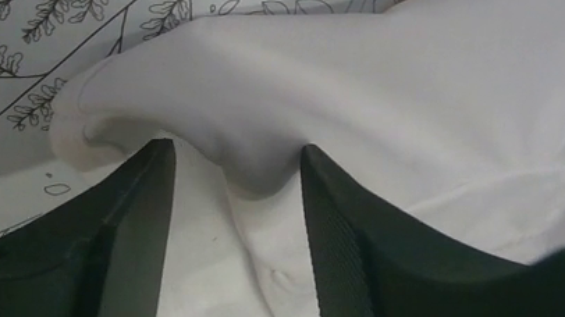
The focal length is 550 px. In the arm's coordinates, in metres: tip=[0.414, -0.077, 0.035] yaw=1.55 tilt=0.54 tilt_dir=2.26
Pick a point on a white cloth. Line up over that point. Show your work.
White cloth: at (514, 104)
Where the gripper would land: (213, 127)
Offset right in the image ≈ 0.127 m
Offset up in the image ≈ -0.023 m (measured parallel to the ground, though from here the point appears above the landing spot)
Image right, in the arm's axes = (cos(yaw), sin(yaw)) = (cos(1.55), sin(1.55)) = (0.021, 1.000)
Image up, in the arm's axes = (-sin(yaw), cos(yaw)) = (-1.000, 0.021)
Move = offset right · image right + offset up · image up = 0.127 · (0.021, 1.000) + (-0.023) · (-1.000, 0.021) = (0.026, 0.127) m
Goal = tip + move = (0.414, -0.077) + (0.026, 0.127) = (0.440, 0.050) m
Distance to move = √(0.026² + 0.127²) = 0.130 m
Already lined up (within 0.02 m)? 0.130 ≥ 0.02, so no
